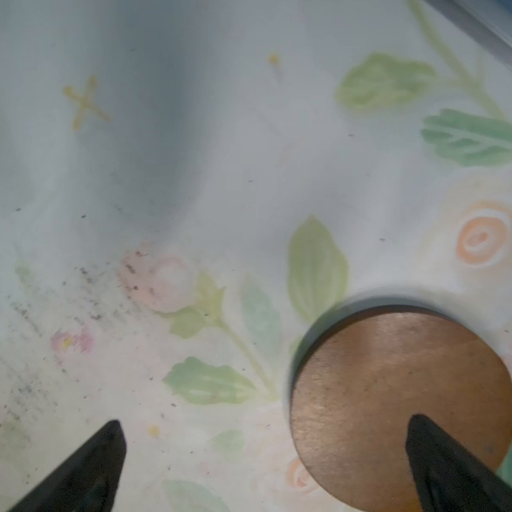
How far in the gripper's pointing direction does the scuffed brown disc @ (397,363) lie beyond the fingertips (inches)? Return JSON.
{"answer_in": 2}

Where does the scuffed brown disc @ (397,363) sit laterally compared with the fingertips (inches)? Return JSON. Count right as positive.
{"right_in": 3}

